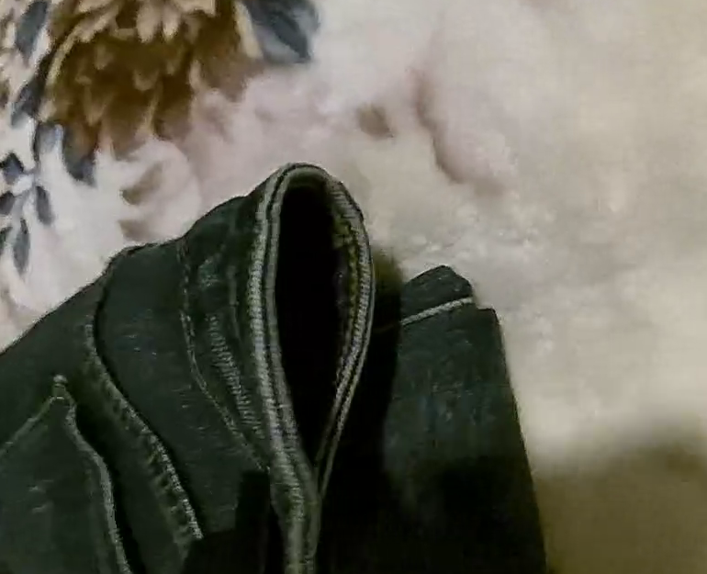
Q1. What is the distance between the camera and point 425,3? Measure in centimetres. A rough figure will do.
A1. 14

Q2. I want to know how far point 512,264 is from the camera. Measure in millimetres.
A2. 125

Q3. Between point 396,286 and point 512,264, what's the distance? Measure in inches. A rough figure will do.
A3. 1

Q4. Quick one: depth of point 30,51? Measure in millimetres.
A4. 255

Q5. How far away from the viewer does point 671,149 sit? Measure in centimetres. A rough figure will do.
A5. 11

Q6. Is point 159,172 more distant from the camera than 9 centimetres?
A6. yes

